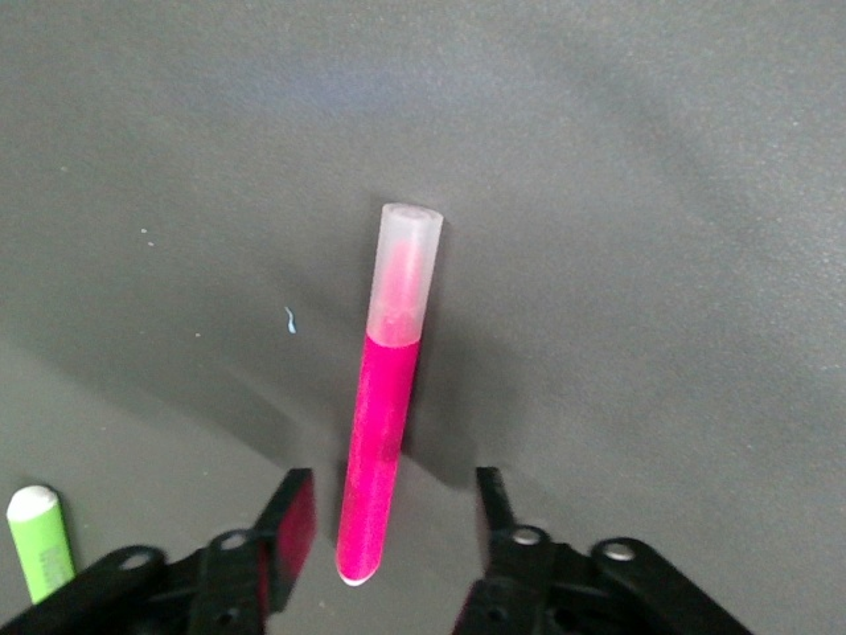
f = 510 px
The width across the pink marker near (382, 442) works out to 15mm.
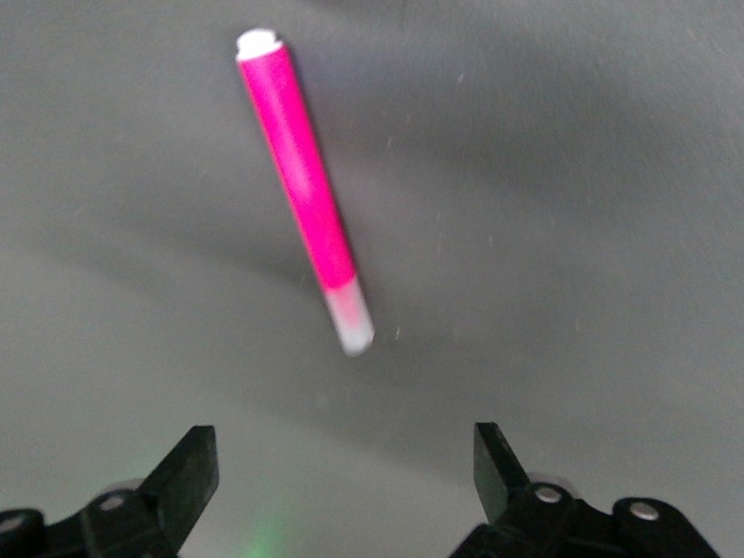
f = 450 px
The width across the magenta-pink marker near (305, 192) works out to 17mm.
